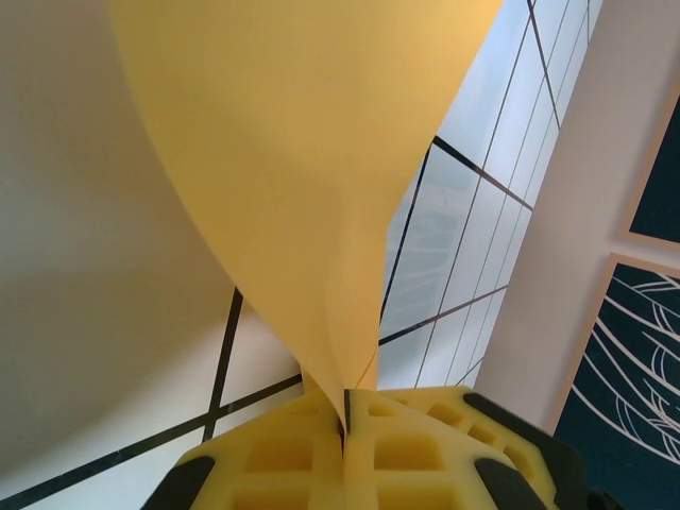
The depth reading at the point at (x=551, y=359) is 564 millimetres.
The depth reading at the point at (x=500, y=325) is 590 millimetres.
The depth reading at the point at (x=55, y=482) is 82 millimetres.
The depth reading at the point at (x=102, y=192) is 72 millimetres.
